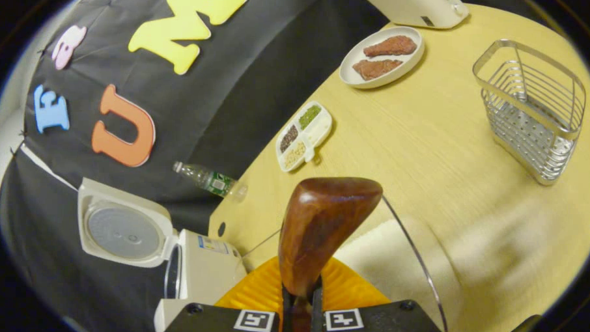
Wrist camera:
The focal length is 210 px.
Prompt: Need depth of point (x=150, y=188) from the camera.
Response: 29.8 in

Prompt: Which lies at the greater depth: point (x=351, y=28) or point (x=336, y=221)?
Response: point (x=351, y=28)

Prompt: Is the camera closer to point (x=217, y=271) than to point (x=385, y=249)? (yes/no)
Response: no

Prompt: How far back from the lens is point (x=191, y=170)?
Response: 21.0 in

Prompt: Measure the straight-line distance from point (x=217, y=271) to point (x=191, y=170).
Response: 13.3 in

Prompt: how far between point (x=336, y=221) and point (x=385, y=249)
Response: 7.3 in

Prompt: What's the 3D distance point (x=351, y=28) to point (x=188, y=232)?
Response: 29.9 in

